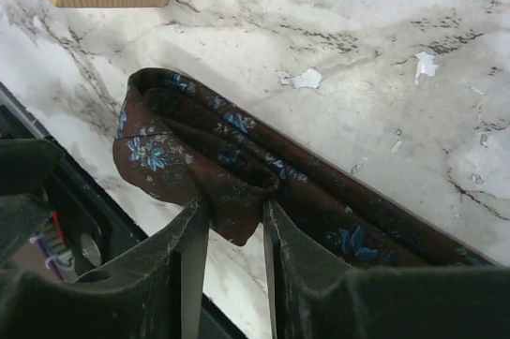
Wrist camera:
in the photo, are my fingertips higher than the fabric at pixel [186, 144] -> No.
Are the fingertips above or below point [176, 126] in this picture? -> Below.
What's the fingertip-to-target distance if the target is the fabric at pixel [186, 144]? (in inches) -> Roughly 1.3 in.
